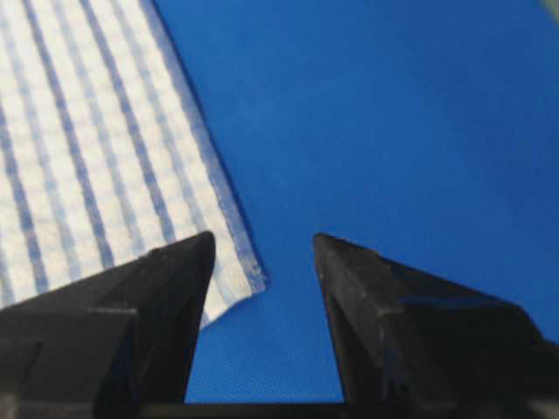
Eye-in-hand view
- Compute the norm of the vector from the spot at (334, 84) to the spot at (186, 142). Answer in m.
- About 0.082 meters
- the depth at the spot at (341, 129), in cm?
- About 28.2 centimeters
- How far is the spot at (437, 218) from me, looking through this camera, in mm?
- About 269 millimeters
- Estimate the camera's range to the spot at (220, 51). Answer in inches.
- About 11.5 inches
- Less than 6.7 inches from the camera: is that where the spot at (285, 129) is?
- No
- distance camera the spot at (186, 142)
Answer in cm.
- About 27.2 centimeters
